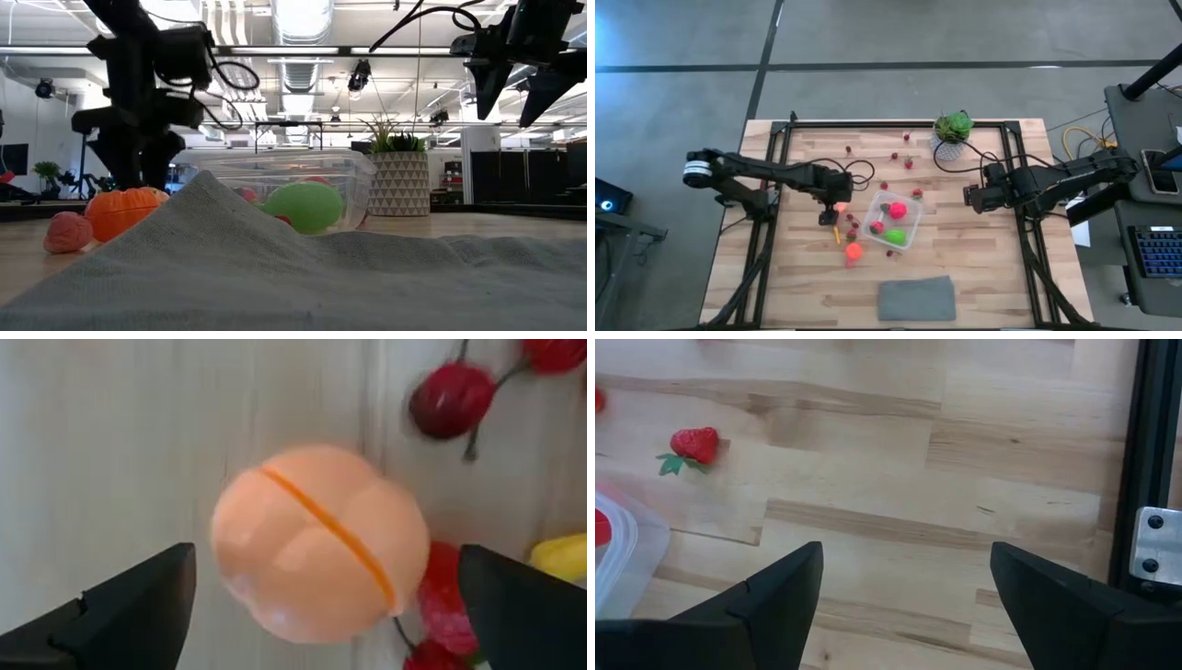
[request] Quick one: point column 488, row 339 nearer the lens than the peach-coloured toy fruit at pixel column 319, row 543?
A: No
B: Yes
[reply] A
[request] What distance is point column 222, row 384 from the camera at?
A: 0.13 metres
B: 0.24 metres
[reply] A
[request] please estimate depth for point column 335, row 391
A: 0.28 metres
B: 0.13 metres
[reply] B
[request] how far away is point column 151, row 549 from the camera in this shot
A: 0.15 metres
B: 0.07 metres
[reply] A
